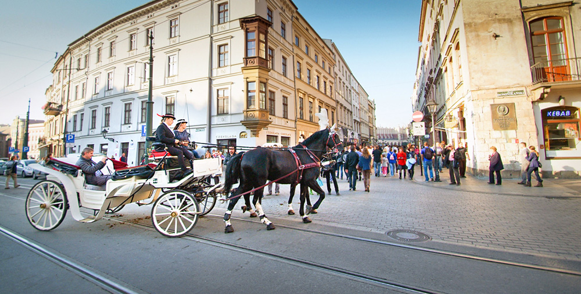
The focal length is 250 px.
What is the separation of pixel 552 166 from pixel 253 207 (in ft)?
47.1

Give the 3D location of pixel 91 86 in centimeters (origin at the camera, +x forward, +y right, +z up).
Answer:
(3103, -2436, 743)

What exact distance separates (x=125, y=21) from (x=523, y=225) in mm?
34724

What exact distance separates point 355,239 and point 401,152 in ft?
37.8

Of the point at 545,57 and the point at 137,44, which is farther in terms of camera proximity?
the point at 137,44

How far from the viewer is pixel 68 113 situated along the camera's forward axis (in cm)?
3509

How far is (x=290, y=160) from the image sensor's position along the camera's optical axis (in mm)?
5691

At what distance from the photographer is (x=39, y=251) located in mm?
3924

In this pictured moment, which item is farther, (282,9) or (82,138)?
(82,138)

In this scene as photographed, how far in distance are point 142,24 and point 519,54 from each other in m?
30.6

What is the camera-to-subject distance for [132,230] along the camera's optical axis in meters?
5.07

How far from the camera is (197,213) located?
181 inches

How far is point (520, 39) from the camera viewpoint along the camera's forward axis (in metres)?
12.6

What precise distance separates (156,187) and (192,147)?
125 centimetres

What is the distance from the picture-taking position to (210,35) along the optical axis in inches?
867

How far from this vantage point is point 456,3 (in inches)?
555

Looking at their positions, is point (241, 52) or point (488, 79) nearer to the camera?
point (488, 79)

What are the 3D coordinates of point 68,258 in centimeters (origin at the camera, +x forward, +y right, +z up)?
(368, -323, -162)

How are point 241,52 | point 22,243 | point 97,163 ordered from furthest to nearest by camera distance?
point 241,52 > point 97,163 > point 22,243

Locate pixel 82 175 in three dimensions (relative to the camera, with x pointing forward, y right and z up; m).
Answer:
(5.27, -4.32, -0.59)

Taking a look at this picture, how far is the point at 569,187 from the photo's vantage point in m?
9.41

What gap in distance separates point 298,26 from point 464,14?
58.1ft

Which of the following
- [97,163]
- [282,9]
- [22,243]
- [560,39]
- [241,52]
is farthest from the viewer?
[282,9]
